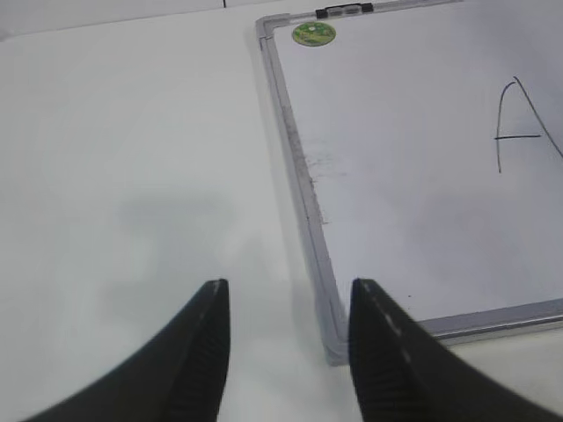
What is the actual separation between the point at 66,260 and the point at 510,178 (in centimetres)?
38.9

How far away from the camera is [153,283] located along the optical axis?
1.144ft

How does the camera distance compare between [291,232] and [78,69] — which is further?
[78,69]

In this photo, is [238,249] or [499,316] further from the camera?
[238,249]

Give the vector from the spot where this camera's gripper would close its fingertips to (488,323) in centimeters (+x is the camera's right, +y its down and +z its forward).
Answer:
(14.4, 5.5, 19.0)

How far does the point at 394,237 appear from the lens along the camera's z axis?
355 mm

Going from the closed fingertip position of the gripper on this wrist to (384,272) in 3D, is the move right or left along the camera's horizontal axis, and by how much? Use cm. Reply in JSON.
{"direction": "right", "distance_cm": 7.8}

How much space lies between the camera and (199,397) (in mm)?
84

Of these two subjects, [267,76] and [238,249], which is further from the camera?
[267,76]

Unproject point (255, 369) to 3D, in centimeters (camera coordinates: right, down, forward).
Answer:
(-1.8, 12.1, 30.4)

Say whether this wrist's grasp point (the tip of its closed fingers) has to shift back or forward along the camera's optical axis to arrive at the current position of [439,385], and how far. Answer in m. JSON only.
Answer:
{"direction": "back", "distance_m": 0.049}

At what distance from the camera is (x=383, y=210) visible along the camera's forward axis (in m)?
0.37

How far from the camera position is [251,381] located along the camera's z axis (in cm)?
29.9

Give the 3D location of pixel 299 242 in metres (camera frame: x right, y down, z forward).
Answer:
(0.015, 0.038, 0.365)

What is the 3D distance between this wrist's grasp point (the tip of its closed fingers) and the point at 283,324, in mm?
211

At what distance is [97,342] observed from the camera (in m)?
0.32

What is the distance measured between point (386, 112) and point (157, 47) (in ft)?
1.00

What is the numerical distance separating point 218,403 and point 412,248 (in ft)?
0.89

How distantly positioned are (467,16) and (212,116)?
1.127 feet

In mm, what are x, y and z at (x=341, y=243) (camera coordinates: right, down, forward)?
(49, 38, 355)

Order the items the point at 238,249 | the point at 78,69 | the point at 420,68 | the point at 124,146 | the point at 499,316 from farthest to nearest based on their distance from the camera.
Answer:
the point at 78,69 → the point at 420,68 → the point at 124,146 → the point at 238,249 → the point at 499,316

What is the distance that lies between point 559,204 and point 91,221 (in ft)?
1.33

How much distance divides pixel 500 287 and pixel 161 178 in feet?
1.00

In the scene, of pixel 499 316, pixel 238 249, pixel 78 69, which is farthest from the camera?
pixel 78 69

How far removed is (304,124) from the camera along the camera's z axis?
0.44 meters

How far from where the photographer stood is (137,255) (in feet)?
1.20

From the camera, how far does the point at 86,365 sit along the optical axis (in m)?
0.31
